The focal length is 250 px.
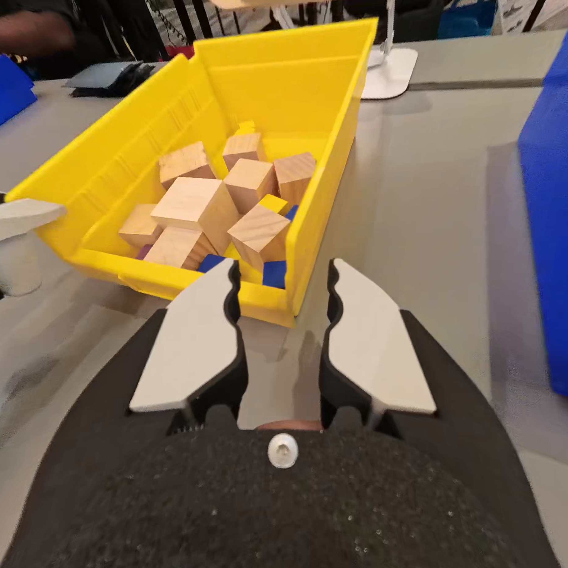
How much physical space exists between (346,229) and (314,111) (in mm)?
178

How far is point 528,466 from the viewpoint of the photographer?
13.2 centimetres

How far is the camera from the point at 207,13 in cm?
321.3

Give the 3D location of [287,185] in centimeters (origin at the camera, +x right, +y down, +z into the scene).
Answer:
(0.4, -9.2, 22.5)

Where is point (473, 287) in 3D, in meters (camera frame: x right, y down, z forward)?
(0.144, 0.002, 0.186)

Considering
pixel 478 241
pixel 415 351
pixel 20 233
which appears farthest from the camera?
pixel 478 241

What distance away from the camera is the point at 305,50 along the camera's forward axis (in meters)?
0.262

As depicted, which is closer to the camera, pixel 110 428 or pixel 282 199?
pixel 110 428

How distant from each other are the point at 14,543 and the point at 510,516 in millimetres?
86

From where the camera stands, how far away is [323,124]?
312mm

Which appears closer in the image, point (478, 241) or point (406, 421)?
point (406, 421)

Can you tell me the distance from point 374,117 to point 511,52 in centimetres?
24.3

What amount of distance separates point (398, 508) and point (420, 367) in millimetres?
37

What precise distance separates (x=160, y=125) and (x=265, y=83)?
0.137 meters

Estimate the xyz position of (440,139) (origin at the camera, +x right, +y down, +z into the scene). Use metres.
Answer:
(0.182, -0.168, 0.281)

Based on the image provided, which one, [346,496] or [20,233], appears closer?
[346,496]

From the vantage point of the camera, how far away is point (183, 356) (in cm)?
7.4

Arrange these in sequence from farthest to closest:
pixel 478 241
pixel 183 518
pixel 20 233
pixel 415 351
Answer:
pixel 478 241 → pixel 20 233 → pixel 415 351 → pixel 183 518

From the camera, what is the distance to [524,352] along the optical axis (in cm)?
15.9

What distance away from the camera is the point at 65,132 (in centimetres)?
48.2

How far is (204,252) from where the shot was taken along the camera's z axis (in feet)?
0.713

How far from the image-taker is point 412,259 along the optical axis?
0.208 metres

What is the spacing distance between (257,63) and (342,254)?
255 mm
